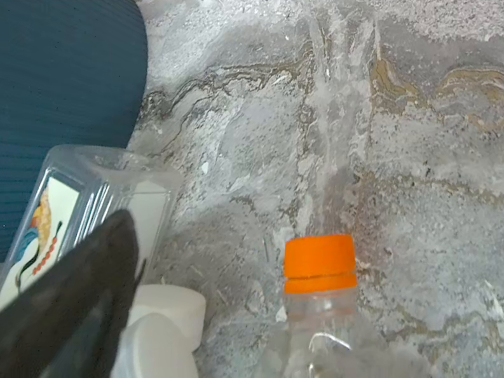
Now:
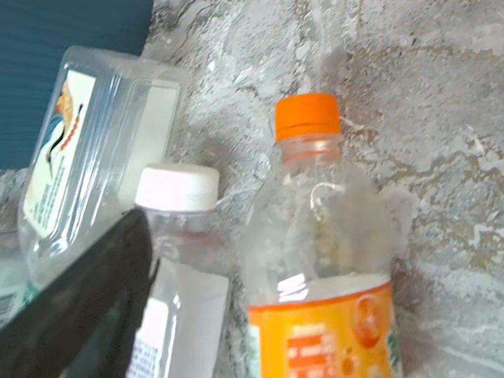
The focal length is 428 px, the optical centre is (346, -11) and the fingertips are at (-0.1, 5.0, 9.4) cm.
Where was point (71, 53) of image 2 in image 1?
[55, 155]
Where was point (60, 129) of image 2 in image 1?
[34, 248]
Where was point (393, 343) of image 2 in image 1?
out of view
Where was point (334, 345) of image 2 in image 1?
out of view
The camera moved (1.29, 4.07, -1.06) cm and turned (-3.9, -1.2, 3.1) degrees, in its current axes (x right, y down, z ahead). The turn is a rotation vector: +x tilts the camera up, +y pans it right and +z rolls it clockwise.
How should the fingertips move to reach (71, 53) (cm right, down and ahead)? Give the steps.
Match in image 1: (55, 155)
Lens distortion: small
Without the rotation = (55, 155) rotated by (3.9, 1.2, -3.1) degrees = (83, 135)
Shift in y = 135 - 53 = 82 px
Pixels from centre = 135 - (-11) = 146 px
Depth = (focal length * move down - pixels from centre * move ahead) / shift = (428 * 4.07 - 146 * (-1.06)) / 82 = (1741.96 - (-154.76)) / 82 = 1896.72 / 82 = 23.1 cm
Right of the camera ~ -14.8 cm
Down from the camera ~ 3.2 cm
Offset = (right, down, depth) - fingertips = (-14.8, 3.2, 23.1) - (-0.1, 5.0, 9.4) = (-14.7, -1.8, 13.7) cm
Between the fingers? no
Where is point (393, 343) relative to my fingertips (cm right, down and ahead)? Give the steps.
Match in image 1: out of view, so can't triangulate
Depth ~ 15.0 cm
Right of the camera ~ 1.7 cm
Down from the camera ~ 11.7 cm
Offset = (right, down, depth) - fingertips = (1.7, 11.7, 15.0) - (-0.1, 5.0, 9.4) = (1.8, 6.7, 5.6) cm
Between the fingers? no
